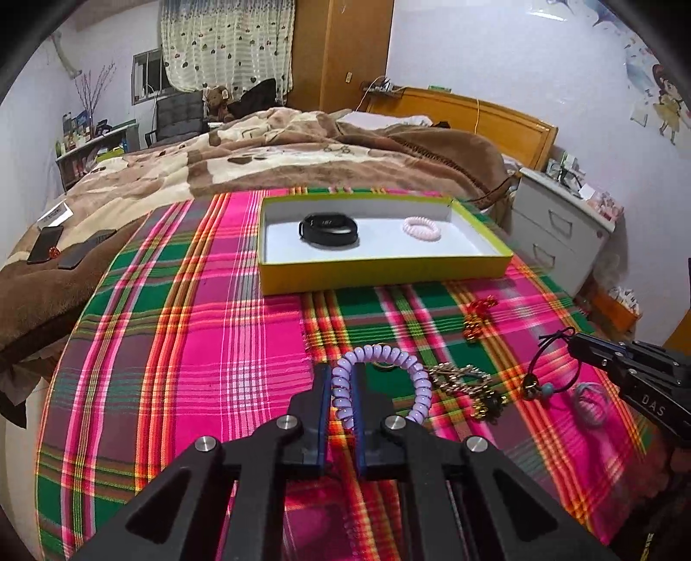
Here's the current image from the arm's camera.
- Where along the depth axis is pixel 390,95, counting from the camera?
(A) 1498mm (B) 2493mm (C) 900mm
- (A) 1498mm
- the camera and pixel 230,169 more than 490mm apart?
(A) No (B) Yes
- (B) Yes
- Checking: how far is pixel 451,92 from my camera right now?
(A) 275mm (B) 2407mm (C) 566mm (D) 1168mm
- (D) 1168mm
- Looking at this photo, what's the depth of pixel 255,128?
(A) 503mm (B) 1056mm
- (B) 1056mm
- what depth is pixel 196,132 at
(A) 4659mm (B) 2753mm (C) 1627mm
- (C) 1627mm
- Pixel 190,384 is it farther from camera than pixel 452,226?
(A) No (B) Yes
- (A) No
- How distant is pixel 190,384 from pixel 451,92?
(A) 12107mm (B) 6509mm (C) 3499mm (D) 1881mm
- (D) 1881mm
